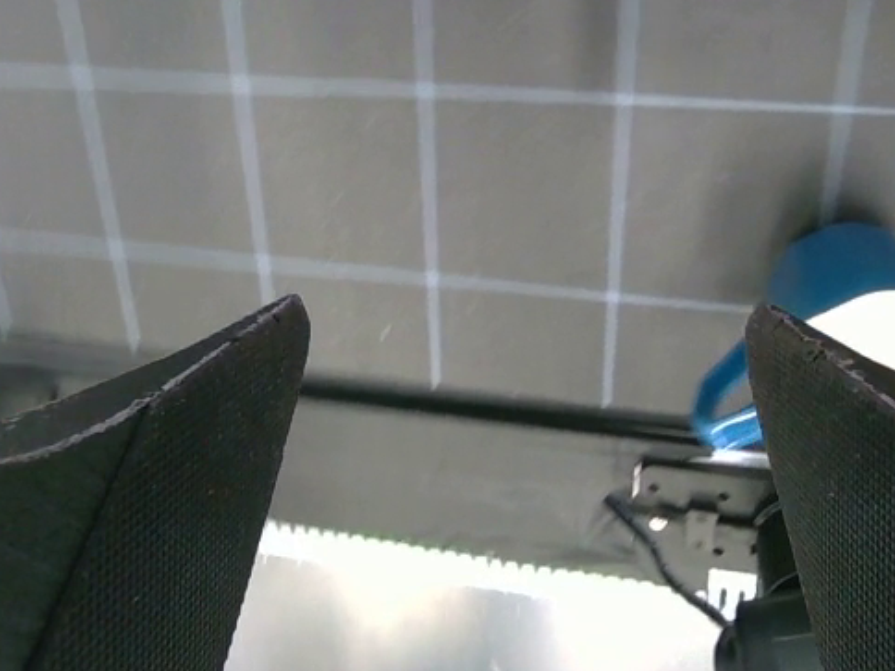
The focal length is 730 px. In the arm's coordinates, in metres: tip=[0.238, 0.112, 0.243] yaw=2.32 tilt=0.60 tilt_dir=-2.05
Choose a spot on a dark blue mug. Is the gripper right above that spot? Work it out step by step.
Dark blue mug: at (849, 259)
Spot straight below the gripper: (636, 129)
Error right in the picture ≈ 0.095 m
Error up in the picture ≈ -0.037 m
Picture right, in the arm's axes = (cos(yaw), sin(yaw)) = (cos(2.32), sin(2.32)) = (-0.681, 0.732)
Picture up, in the arm's axes = (-sin(yaw), cos(yaw)) = (-0.732, -0.681)
Move = error right · picture right + error up · picture up = 0.095 · (-0.681, 0.732) + (-0.037) · (-0.732, -0.681) = (-0.038, 0.095) m
New position = tip + move = (0.238, 0.112) + (-0.038, 0.095) = (0.200, 0.207) m
Length of the move = √((-0.038)² + 0.095²) = 0.102 m
Lined up (within 0.02 m)? 0.102 ≥ 0.02, so no
